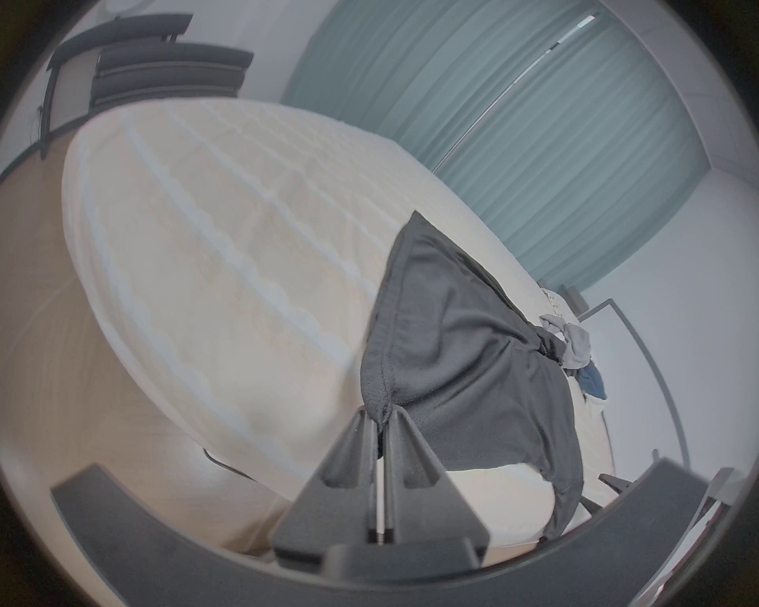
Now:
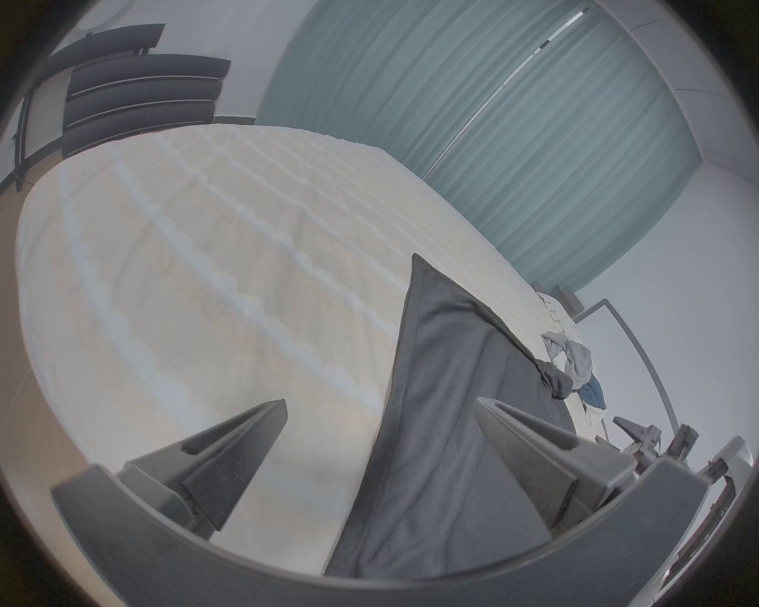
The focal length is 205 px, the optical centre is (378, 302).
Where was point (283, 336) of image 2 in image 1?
[287, 215]
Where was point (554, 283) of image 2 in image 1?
[560, 283]
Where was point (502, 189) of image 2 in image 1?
[509, 185]
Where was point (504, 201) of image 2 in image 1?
[510, 197]
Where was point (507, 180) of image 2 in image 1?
[514, 176]
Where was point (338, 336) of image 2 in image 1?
[330, 228]
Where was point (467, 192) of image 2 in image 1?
[475, 186]
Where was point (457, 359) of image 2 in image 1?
[437, 279]
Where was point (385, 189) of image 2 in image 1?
[389, 166]
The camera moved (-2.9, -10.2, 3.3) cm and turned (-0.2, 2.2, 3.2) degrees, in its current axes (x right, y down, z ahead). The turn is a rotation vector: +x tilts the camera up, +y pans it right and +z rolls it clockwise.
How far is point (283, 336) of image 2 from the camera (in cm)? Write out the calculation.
Same point in image 1: (287, 215)
Lens distortion: too large to triangulate
Depth by eye ≈ 13.9 cm
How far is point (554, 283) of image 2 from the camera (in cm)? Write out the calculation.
Same point in image 1: (560, 283)
Lens distortion: too large to triangulate
Depth by eye ≈ 146.0 cm
